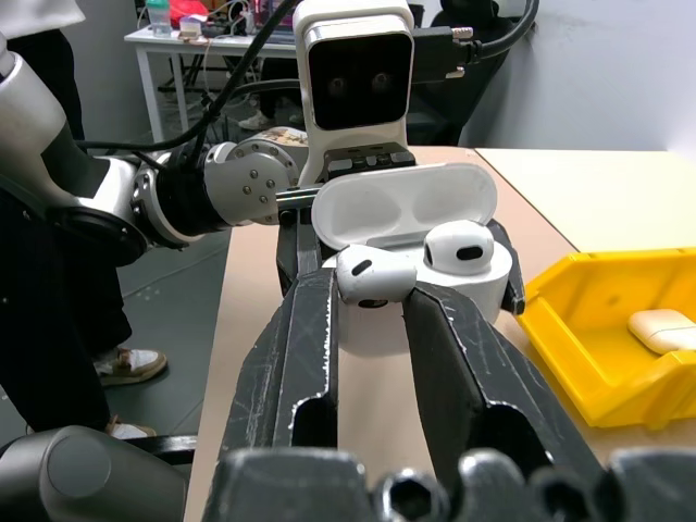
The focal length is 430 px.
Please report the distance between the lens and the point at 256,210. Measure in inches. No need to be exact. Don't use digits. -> Eleven inches
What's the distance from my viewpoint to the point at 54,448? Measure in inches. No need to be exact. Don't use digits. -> Fourteen inches
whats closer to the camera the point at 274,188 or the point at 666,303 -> The point at 274,188
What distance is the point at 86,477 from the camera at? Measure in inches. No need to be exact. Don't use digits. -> Fourteen inches
